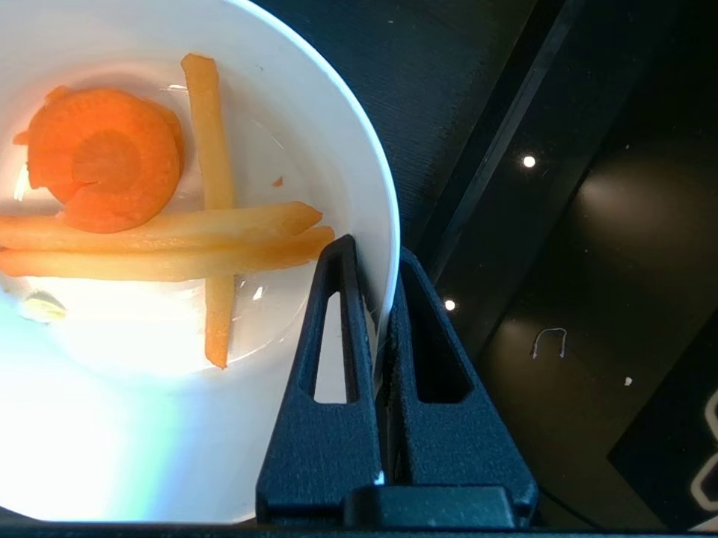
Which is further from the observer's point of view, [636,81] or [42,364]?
[636,81]

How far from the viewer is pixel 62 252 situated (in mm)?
148

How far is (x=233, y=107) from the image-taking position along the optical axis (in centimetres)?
14.6

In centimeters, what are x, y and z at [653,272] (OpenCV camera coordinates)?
(10.4, 0.1, 17.5)

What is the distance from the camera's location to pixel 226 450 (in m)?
0.152

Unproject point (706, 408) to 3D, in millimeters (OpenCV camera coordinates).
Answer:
(140, 57, 201)

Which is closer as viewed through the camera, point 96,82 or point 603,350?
point 96,82

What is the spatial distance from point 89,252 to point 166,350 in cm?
4.3

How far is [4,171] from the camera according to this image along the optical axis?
0.140 meters

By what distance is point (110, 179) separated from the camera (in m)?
0.146

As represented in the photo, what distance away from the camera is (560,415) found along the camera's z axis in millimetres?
192

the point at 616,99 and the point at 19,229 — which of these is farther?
the point at 616,99

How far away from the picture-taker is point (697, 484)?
21.7 cm

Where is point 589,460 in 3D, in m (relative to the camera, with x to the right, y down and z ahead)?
(0.095, 0.079, 0.202)

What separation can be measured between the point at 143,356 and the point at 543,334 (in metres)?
0.144

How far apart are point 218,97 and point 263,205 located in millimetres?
36

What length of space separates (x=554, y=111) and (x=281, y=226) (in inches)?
4.04

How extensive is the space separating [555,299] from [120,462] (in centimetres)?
15.3

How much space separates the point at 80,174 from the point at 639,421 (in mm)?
227

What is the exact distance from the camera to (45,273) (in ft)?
0.485

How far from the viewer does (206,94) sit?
138 mm
